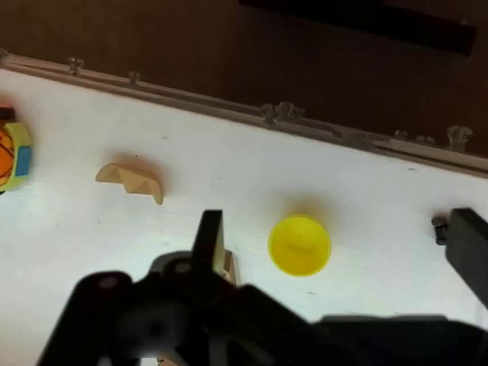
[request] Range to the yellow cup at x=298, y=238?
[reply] Around 40.6 cm.
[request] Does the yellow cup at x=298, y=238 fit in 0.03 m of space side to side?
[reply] Nope.
